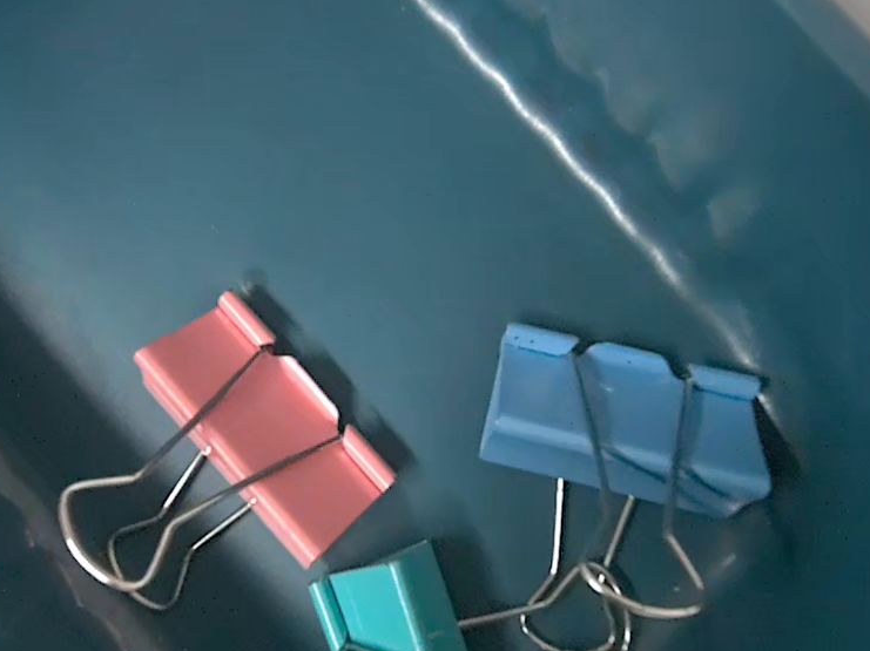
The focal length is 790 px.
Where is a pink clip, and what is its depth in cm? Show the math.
Position in the image: (269, 419)
Opposite edges: (181, 328), (352, 524)
Size in pixels = sqrt((352 - 181)**2 + (524 - 328)**2) = 260 px
Real size ~ 5.0 cm
Depth = focal length * real size / size in pixels = 790 * 5.0 / 260 = 15.2 cm
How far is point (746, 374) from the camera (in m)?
0.162
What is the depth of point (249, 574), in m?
0.169
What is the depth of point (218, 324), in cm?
16.0
